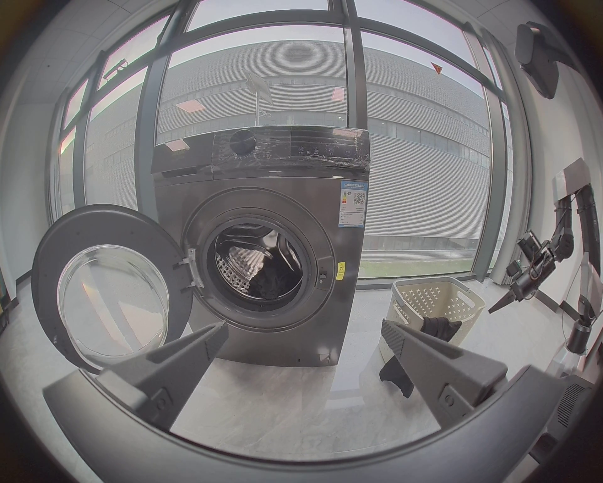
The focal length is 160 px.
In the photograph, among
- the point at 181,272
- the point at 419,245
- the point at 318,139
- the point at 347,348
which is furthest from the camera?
the point at 419,245

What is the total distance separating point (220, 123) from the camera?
875 millimetres

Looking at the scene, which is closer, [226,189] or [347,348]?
[226,189]

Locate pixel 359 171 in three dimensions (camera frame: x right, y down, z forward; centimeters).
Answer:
(13.7, -16.2, 34.9)

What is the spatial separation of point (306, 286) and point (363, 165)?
34.6 centimetres

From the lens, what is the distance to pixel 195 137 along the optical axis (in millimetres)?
326

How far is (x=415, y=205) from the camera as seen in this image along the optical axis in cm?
97.9

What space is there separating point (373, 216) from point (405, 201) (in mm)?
258

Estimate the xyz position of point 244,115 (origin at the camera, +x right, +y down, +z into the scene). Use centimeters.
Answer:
(-36.1, -81.8, 86.6)

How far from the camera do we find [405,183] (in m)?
0.931

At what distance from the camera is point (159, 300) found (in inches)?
10.94

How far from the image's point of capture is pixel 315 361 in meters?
0.559

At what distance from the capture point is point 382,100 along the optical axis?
77.3 centimetres

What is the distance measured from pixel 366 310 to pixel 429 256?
29.68 inches

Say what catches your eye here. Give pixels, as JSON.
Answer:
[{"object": "drum", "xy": [269, 277]}]

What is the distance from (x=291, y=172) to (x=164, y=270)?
0.407 m

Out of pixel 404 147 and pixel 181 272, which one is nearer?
pixel 181 272

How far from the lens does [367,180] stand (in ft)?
1.174
